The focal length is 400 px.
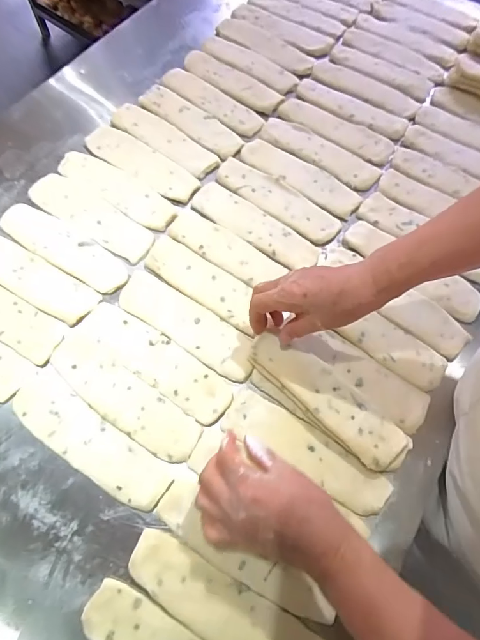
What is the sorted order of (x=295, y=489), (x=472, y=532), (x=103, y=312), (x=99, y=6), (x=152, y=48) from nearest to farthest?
(x=295, y=489)
(x=472, y=532)
(x=103, y=312)
(x=152, y=48)
(x=99, y=6)

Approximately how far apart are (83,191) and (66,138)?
122mm

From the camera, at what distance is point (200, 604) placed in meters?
0.379

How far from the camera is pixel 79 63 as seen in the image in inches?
25.82

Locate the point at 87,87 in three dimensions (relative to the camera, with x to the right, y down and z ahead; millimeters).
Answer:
(-257, -391, 670)

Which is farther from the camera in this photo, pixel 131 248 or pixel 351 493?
pixel 131 248

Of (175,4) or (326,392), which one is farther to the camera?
(175,4)

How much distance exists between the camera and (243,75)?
689mm

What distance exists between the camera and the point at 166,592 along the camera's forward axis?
38.5cm

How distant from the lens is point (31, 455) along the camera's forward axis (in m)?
0.438

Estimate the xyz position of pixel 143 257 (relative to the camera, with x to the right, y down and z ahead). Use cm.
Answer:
(-13.2, -8.5, 54.6)

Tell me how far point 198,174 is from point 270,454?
0.431m

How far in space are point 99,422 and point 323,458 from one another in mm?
253

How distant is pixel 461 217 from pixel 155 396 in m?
0.359

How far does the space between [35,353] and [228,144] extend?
42.0 cm

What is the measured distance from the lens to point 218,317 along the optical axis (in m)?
0.506

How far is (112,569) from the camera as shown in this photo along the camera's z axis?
1.306 feet

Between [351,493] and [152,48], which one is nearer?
[351,493]

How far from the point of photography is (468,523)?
40.0 cm

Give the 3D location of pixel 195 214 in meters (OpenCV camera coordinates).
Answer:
(-0.064, -0.152, 0.572)

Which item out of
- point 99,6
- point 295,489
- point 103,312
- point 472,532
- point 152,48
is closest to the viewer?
point 295,489

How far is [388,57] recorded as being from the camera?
0.734m

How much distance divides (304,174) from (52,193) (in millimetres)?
372
